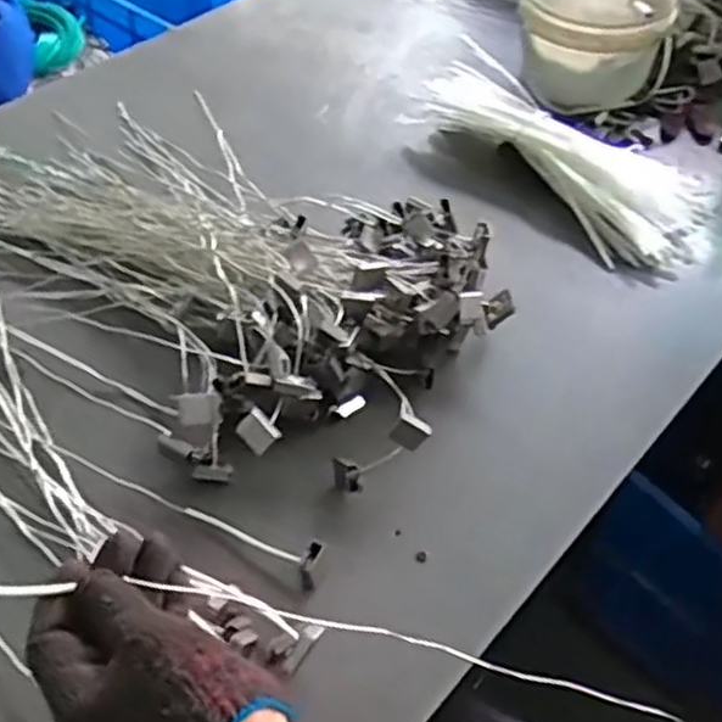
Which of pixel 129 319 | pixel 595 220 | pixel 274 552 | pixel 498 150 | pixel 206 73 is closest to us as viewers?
pixel 274 552

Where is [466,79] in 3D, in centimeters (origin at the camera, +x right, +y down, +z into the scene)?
(14.9, -39.7, 112.9)

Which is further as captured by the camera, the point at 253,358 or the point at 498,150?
the point at 498,150

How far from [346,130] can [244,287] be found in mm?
525

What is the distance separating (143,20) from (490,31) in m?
0.796

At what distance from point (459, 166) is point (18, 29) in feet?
3.124

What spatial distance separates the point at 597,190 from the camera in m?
0.998

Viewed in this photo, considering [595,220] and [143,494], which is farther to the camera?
[595,220]

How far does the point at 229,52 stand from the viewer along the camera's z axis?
135.3cm

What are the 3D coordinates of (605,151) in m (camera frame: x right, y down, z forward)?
(0.311, -0.266, 1.019)

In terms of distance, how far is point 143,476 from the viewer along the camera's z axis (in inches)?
28.80

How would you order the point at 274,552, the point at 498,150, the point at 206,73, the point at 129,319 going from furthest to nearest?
1. the point at 206,73
2. the point at 498,150
3. the point at 129,319
4. the point at 274,552

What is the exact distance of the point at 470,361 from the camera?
0.855 meters

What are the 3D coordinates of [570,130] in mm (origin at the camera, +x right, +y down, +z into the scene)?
(271, -298, 1037)

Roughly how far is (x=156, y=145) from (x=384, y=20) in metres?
0.612

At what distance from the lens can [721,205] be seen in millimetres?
1048

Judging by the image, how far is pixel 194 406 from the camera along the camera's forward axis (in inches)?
26.61

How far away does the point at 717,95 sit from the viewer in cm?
119.1

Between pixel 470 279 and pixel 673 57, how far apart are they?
0.679m

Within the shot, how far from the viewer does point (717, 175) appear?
3.599 ft

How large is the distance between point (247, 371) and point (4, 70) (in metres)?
1.049

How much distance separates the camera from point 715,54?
1.233 m

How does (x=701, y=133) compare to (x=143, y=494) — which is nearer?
(x=143, y=494)
